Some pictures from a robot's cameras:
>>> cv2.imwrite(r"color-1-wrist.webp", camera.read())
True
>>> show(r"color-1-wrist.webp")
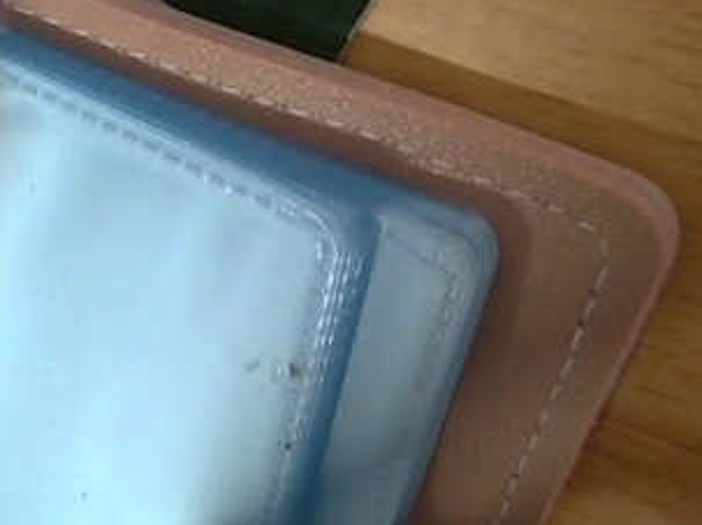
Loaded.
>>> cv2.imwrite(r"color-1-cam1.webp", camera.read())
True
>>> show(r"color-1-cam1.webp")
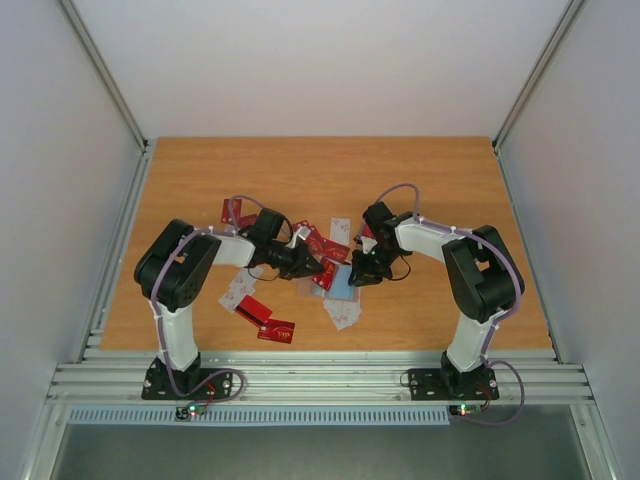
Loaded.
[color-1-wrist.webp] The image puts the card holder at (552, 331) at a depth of 73 mm.
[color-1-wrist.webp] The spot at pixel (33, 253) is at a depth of 85 mm.
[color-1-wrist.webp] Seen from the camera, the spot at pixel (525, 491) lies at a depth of 81 mm.
